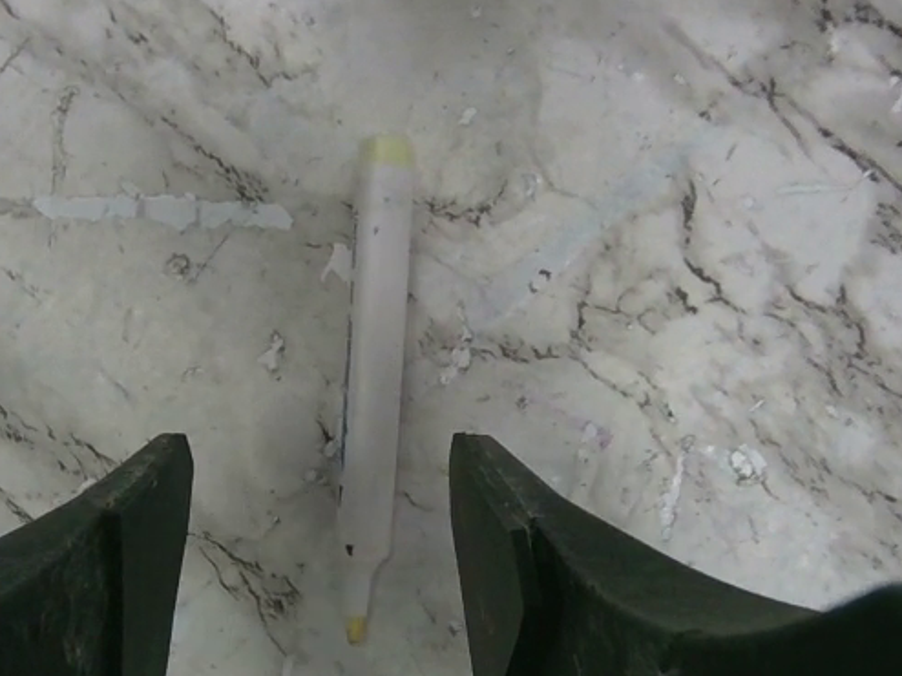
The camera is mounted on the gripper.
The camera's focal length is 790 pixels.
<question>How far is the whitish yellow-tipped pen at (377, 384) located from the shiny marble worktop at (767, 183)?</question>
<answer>About 9.7 centimetres</answer>
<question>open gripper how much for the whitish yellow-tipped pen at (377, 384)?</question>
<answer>About 1.3 centimetres</answer>
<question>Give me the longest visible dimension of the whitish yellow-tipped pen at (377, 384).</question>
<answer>About 11.6 centimetres</answer>
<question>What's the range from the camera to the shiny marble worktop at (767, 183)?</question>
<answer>About 17.2 centimetres</answer>
